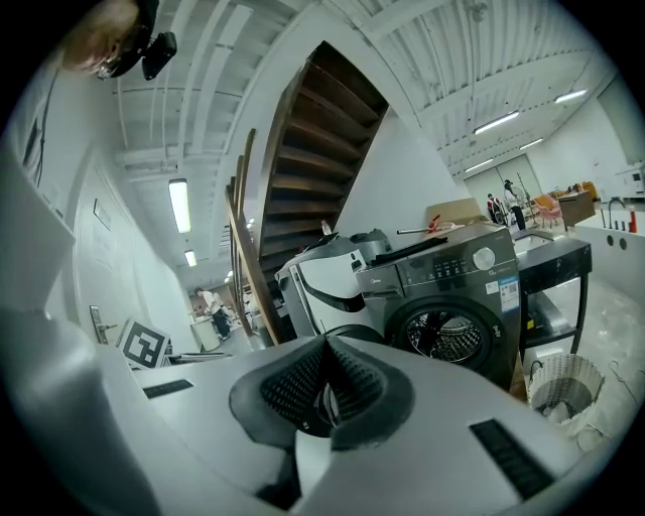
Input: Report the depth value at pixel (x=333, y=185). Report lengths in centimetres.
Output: About 200.5 centimetres.
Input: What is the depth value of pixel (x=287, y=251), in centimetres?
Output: About 210.8 centimetres.
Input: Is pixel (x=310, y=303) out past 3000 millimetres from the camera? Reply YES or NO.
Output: NO.
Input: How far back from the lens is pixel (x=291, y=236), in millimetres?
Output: About 2102 millimetres.
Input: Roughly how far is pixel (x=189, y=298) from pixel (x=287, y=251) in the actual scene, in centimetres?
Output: About 414.7 centimetres.
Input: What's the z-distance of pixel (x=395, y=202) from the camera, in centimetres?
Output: About 182.0 centimetres.
